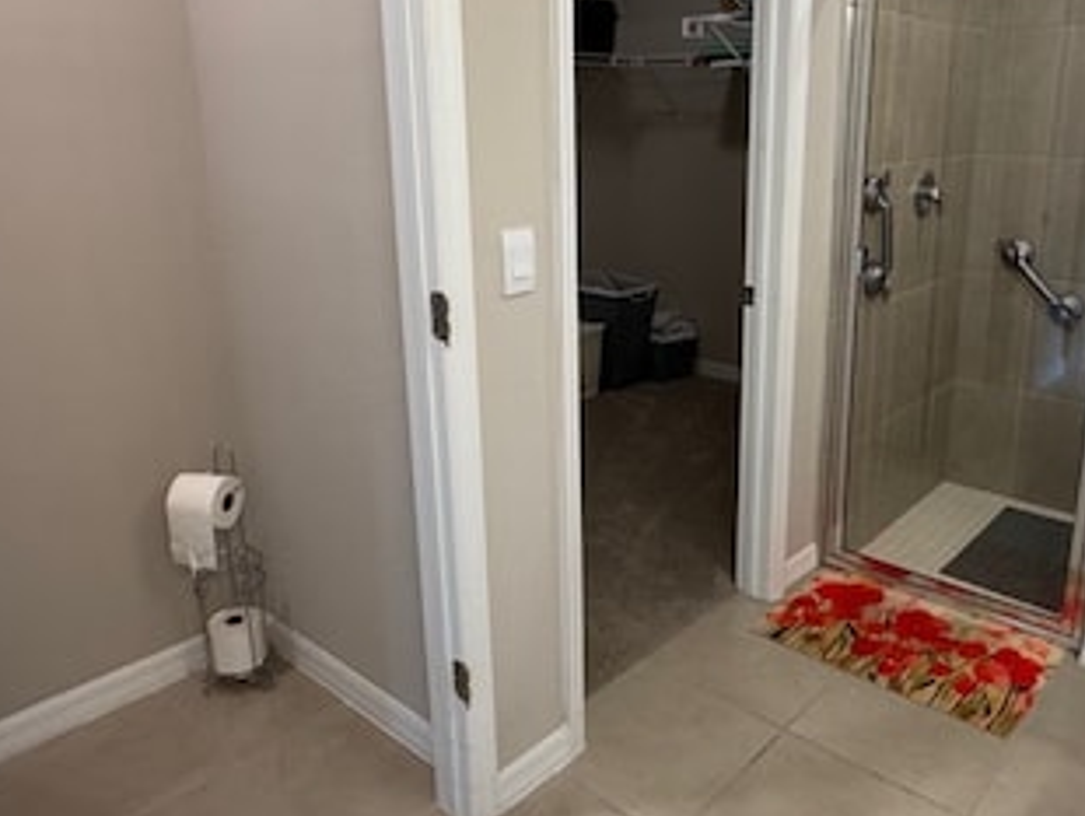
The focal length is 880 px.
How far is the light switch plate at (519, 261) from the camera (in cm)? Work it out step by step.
Endpoints: (518, 226), (521, 295)
Actual size ~ 13.0 cm
Size in pixels = sqrt((521 - 518)**2 + (295 - 226)**2) = 69 px
Distance = focal length * actual size / size in pixels = 880 * 13.0 / 69 = 165.8 cm
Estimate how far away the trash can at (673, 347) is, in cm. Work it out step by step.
Endpoints: (669, 312), (669, 383)
Actual size ~ 37.0 cm
Size in pixels = 383 - 312 = 71 px
Distance = focal length * actual size / size in pixels = 880 * 37.0 / 71 = 458.6 cm
